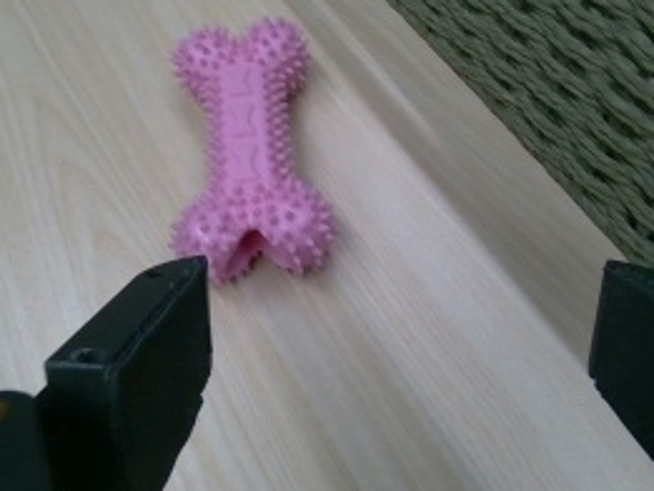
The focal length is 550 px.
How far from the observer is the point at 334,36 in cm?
26.4

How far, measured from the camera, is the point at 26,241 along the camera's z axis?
0.22 m

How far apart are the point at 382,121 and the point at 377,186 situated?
3.4 cm

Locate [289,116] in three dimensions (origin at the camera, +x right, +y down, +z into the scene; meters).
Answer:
(-0.016, -0.057, 0.243)

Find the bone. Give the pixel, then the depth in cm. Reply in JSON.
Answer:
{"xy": [249, 146], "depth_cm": 20.2}

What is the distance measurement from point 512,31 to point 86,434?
0.19m

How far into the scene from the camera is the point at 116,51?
27.1 centimetres

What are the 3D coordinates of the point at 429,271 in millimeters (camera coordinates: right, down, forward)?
(39, 10, 203)

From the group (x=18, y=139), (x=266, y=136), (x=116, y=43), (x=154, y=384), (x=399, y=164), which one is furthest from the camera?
(x=116, y=43)

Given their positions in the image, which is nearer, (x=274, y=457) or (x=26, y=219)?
(x=274, y=457)

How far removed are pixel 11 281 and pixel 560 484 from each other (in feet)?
0.69

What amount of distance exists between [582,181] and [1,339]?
0.738 ft

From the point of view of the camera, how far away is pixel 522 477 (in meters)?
0.17

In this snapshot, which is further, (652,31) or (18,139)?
(18,139)

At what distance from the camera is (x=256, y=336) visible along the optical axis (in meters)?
0.20

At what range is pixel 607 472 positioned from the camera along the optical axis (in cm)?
16.7

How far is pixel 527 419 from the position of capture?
0.18 m

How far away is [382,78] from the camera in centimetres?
24.9
